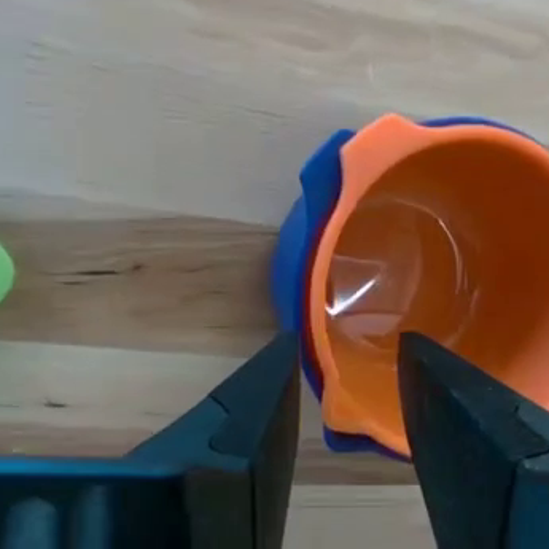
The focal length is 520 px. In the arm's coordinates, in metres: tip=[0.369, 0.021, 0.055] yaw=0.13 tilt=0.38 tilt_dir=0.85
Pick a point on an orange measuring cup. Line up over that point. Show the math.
Orange measuring cup: pixel (459, 260)
Spot straight below the gripper: (284, 305)
Error right in the image ≈ 0.055 m
Error up in the image ≈ 0.014 m
Image right, in the arm's axes = (cos(yaw), sin(yaw)) = (cos(0.13), sin(0.13)) = (0.992, 0.130)
Image up, in the arm's axes = (-sin(yaw), cos(yaw)) = (-0.130, 0.992)
Move = error right × image right + error up × image up = 0.055 × (0.992, 0.130) + 0.014 × (-0.130, 0.992) = (0.053, 0.021) m
New position = tip + move = (0.369, 0.021) + (0.053, 0.021) = (0.422, 0.042) m
Length of the move = √(0.053² + 0.021²) = 0.057 m
Lined up already (within 0.02 m)? 0.057 ≥ 0.02, so no
